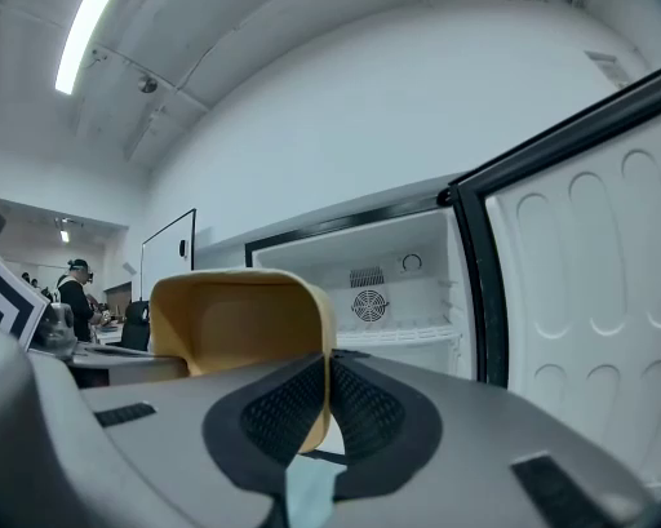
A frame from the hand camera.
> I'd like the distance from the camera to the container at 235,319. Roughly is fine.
15 centimeters
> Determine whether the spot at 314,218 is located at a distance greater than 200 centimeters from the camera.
nope
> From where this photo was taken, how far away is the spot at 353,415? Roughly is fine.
8 centimeters
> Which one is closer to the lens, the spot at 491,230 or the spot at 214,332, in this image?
the spot at 214,332
